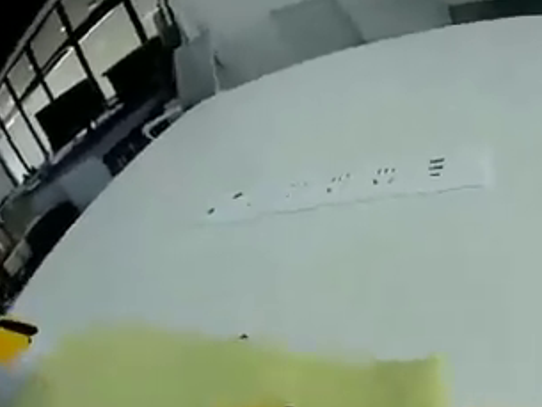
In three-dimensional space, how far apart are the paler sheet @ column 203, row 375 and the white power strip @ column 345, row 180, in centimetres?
20 centimetres
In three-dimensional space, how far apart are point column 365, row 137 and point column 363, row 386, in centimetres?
28 centimetres
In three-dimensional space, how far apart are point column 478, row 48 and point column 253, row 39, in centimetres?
208 centimetres
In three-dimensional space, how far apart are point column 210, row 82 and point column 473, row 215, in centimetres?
190 centimetres
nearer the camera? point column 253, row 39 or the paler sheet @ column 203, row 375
the paler sheet @ column 203, row 375
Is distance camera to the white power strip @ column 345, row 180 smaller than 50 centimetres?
yes
